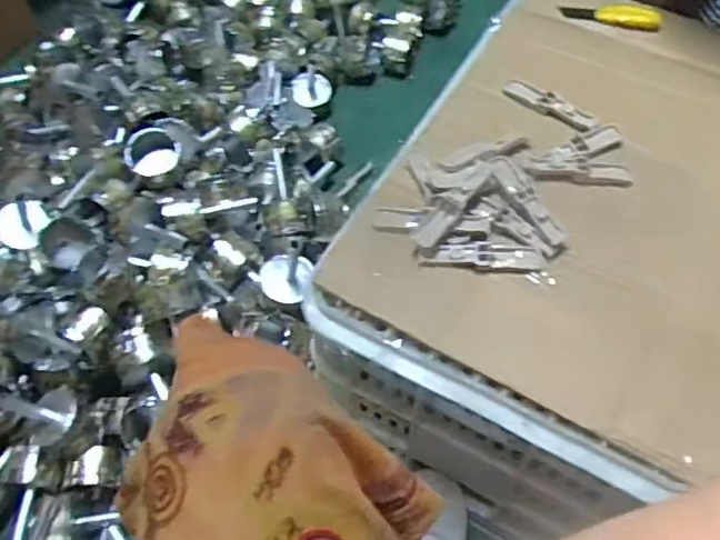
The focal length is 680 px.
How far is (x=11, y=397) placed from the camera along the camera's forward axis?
70.0cm

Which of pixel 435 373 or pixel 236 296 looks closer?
pixel 435 373

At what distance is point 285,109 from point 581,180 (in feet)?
1.839

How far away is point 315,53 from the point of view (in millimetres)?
1095

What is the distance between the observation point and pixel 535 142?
63.9 centimetres

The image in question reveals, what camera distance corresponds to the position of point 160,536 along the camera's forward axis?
0.327 m

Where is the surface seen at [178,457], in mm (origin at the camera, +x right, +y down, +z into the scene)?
(-89, 92, 332)

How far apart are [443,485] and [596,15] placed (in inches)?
21.04

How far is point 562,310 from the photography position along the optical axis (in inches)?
21.60

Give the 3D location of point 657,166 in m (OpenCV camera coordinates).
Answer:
(0.273, -0.095, 0.620)

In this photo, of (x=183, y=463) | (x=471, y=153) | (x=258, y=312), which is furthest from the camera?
(x=258, y=312)

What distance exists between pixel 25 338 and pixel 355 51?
685mm

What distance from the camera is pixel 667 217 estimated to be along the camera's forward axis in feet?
1.923

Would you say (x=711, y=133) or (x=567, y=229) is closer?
(x=567, y=229)

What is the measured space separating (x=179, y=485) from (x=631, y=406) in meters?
0.347

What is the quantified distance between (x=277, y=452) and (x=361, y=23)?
3.182 ft

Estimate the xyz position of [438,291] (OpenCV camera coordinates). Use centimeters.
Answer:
(6.4, 1.8, 55.0)

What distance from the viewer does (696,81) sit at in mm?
688

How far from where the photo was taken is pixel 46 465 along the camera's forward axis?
72.2 cm

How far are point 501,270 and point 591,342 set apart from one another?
0.091 m

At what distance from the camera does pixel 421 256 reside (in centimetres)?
55.8

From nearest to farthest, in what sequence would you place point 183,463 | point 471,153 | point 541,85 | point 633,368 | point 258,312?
point 183,463, point 633,368, point 471,153, point 541,85, point 258,312

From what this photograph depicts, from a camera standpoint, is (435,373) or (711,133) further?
(711,133)
